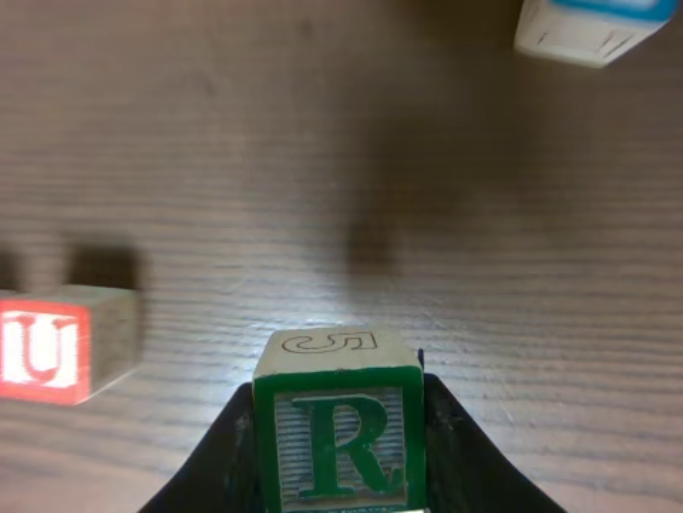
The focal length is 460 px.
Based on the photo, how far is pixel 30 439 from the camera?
17.5 centimetres

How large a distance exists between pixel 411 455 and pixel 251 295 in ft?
0.307

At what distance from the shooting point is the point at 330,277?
0.158 m

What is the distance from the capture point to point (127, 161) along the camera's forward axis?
16.1 cm

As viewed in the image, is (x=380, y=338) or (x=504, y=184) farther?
(x=504, y=184)

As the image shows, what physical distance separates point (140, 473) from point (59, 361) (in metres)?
0.061

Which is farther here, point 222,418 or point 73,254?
point 73,254

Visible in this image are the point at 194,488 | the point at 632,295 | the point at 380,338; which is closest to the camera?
the point at 194,488

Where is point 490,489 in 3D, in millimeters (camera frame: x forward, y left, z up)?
(59, -19, -30)

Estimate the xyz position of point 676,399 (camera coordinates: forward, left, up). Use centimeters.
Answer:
(15.0, -10.8, -4.6)

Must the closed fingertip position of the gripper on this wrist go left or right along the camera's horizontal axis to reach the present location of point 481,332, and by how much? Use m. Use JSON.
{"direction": "right", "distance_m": 0.049}

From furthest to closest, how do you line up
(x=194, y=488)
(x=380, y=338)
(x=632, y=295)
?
(x=632, y=295)
(x=380, y=338)
(x=194, y=488)

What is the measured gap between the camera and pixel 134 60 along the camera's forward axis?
15.8cm

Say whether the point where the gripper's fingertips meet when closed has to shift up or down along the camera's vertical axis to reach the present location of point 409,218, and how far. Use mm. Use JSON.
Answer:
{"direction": "up", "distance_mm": 47}

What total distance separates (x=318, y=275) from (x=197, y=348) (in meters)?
0.052

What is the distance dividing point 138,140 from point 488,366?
144 millimetres

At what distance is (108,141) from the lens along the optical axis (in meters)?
0.161

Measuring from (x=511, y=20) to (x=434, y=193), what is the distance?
58mm

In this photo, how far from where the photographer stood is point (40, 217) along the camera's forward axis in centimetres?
16.6

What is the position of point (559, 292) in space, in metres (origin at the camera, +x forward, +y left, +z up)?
(0.151, -0.071, -0.012)

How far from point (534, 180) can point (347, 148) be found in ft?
0.199

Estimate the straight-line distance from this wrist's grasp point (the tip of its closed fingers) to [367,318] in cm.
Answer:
6.5

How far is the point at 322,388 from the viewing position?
3.19 inches

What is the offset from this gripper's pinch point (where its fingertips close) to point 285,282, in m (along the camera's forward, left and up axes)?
(0.065, 0.017, 0.025)

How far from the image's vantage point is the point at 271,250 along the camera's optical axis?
159 millimetres

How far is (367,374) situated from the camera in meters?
0.082

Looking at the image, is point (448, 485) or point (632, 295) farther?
point (632, 295)
